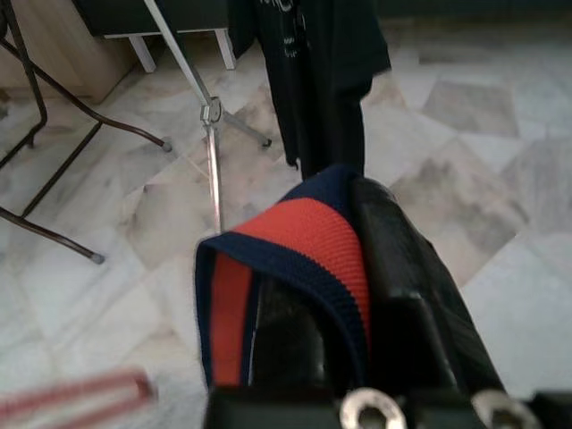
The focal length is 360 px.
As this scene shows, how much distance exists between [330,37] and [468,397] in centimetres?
43.6

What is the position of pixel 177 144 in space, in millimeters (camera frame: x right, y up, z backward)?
(-373, 220, -1196)

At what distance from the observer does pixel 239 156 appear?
3.655 ft

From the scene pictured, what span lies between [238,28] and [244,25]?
19mm

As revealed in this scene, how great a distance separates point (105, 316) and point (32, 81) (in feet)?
2.351

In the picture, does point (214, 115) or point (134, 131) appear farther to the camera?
point (134, 131)

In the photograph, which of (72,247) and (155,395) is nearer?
(155,395)

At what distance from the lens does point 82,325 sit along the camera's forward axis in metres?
0.846

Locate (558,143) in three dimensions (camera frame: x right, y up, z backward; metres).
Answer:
(0.734, 0.181, -0.969)

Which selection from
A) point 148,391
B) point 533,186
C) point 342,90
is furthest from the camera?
point 533,186

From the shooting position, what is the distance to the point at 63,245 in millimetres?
913

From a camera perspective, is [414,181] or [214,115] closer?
[214,115]

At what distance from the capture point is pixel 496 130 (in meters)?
1.036

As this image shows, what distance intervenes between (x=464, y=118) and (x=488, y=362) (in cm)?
118.0

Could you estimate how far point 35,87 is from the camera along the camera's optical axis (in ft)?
3.429

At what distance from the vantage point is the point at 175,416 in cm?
69.5

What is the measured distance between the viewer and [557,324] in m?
0.694

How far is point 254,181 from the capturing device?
103.5 cm

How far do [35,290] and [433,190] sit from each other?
1.082m

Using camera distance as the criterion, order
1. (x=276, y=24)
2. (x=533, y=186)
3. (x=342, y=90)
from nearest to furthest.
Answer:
(x=342, y=90)
(x=276, y=24)
(x=533, y=186)

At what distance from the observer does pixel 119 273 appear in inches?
35.81

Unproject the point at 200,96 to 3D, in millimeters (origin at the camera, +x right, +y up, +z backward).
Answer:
(-188, 241, -761)

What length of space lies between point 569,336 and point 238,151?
36.64 inches
